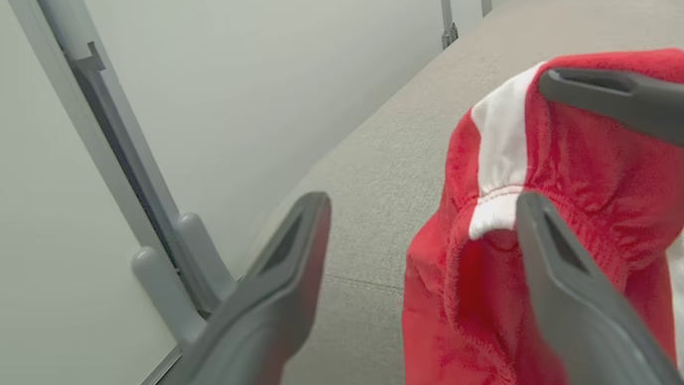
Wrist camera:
### Estimate how far from the lens pixel [80, 380] is.
Approximately 65.0 cm

### Estimate how far from the lens the garment @ [585, 148] is.
Approximately 14.5 cm

### Estimate how far from the lens pixel [50, 159] is.
Approximately 59.7 cm

